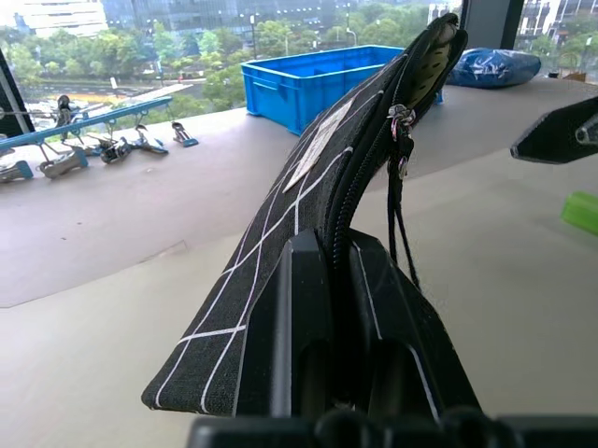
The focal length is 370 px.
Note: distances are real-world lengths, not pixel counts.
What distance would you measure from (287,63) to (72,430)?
2.013 feet

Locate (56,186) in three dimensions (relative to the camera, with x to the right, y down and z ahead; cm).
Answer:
(-27.5, -4.3, 41.2)

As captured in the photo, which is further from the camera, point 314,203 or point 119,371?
point 119,371

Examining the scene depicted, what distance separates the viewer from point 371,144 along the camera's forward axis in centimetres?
10.5

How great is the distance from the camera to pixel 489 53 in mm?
689

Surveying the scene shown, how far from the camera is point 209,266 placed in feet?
0.865

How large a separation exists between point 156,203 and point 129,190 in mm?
55

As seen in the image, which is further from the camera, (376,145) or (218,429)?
(376,145)

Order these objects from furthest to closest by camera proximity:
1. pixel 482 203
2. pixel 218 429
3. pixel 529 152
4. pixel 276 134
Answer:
pixel 276 134
pixel 482 203
pixel 529 152
pixel 218 429

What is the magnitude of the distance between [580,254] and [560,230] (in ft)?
0.098

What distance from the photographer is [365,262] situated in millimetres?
75

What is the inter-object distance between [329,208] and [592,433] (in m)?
0.063

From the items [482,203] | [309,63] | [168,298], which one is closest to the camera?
[168,298]

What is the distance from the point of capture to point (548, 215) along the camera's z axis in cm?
29.8

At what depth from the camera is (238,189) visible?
0.371 m

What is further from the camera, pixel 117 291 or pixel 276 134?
pixel 276 134

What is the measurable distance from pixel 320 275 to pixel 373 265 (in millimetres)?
11

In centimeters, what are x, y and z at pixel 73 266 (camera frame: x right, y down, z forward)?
(-17.1, 3.3, 27.6)

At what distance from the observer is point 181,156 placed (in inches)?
18.37

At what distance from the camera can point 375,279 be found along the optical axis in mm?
71

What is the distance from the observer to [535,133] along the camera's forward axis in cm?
18.4

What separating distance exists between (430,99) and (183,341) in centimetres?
13.5

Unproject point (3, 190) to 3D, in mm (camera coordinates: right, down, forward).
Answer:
(-337, -38, 412)
